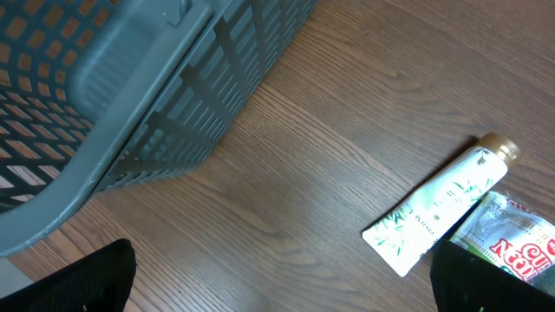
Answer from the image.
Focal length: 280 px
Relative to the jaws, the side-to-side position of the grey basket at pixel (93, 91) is 27 cm to the left.
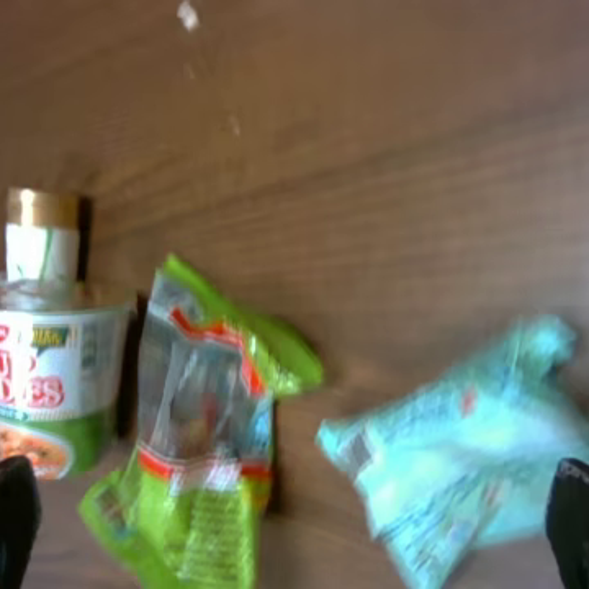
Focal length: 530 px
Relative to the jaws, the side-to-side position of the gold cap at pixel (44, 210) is 17 cm to the left.
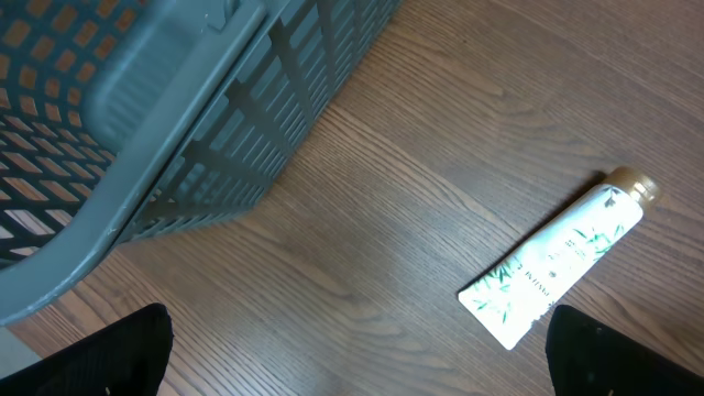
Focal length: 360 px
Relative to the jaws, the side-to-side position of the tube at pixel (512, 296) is 16 cm to the right.
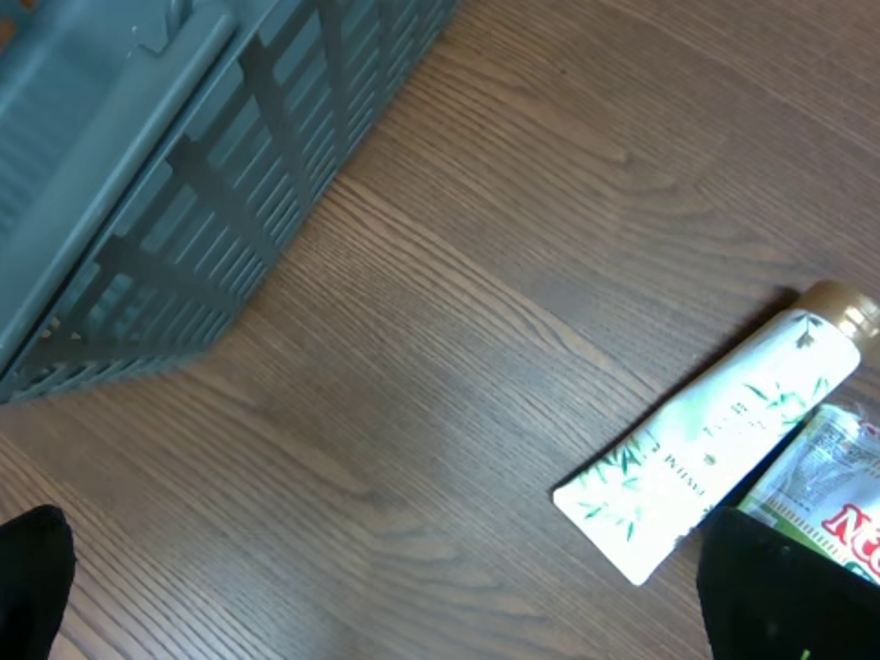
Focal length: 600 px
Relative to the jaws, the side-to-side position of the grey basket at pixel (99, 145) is 6 cm to the left.
